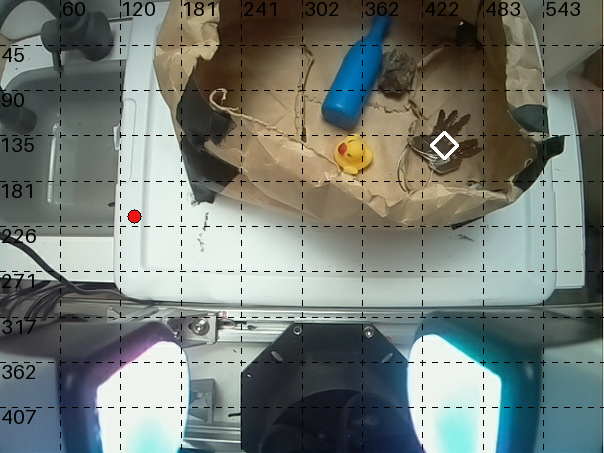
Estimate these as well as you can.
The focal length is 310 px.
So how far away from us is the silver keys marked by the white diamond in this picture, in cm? The camera sees the silver keys marked by the white diamond at a depth of 28.1 centimeters.
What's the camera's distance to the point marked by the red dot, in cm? The picture puts the point marked by the red dot at a depth of 28.7 centimeters.
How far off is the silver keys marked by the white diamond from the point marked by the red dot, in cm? Measured in 3D, the distance from the point marked by the red dot to the silver keys marked by the white diamond is 29.5 centimeters.
